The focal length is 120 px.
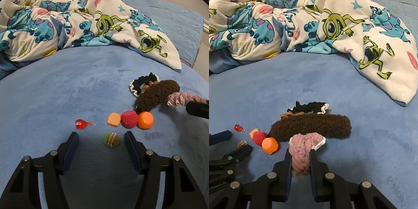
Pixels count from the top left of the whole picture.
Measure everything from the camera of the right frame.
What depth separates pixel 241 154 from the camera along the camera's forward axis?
14.5 cm

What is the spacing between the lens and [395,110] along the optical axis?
0.205 meters

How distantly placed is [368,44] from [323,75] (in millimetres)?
162

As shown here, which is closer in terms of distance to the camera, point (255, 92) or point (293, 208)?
point (293, 208)

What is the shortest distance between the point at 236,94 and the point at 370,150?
358 mm

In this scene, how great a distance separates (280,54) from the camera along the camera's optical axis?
0.501 metres

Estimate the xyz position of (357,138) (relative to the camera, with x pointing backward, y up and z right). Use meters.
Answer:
(-0.172, -0.051, 0.070)

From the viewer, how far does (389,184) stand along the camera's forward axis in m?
0.112

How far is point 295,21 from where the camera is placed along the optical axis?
44.6 centimetres

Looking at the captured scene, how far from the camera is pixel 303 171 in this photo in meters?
0.105

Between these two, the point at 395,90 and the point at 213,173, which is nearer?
the point at 213,173

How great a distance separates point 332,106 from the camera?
22.8cm

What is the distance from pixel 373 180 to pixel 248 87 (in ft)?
1.221

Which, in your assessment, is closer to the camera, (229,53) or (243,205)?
(243,205)

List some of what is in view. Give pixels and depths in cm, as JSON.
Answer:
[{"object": "pink knitted scrunchie", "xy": [302, 147], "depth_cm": 12.0}]

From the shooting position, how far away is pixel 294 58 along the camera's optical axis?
0.432 metres

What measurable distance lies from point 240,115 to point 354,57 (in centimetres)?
35.0

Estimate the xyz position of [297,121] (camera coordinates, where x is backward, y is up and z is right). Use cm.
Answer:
(-16.3, -2.3, -2.2)
